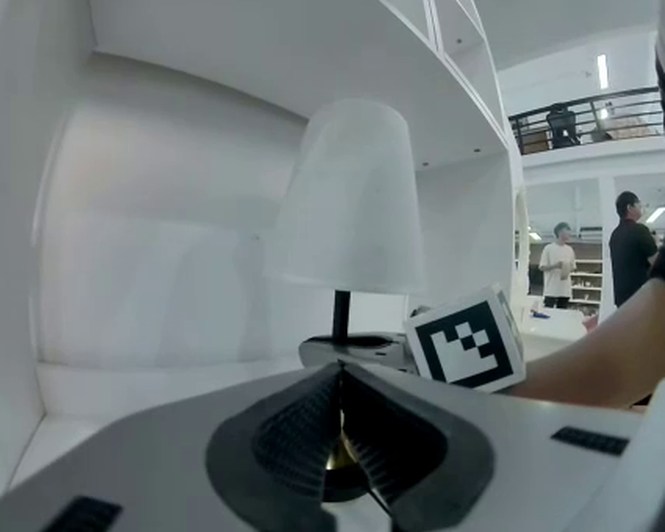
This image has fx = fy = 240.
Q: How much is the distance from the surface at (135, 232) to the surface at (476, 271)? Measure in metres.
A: Around 0.589 metres.
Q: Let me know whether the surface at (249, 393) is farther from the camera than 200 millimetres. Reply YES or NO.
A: NO
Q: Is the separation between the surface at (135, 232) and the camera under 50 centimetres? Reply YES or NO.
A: YES
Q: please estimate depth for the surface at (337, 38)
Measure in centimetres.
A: It's roughly 20.5 centimetres from the lens.
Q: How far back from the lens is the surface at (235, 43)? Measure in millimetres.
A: The depth is 209 millimetres.
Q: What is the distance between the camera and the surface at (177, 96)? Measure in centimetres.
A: It's roughly 26.3 centimetres from the lens.
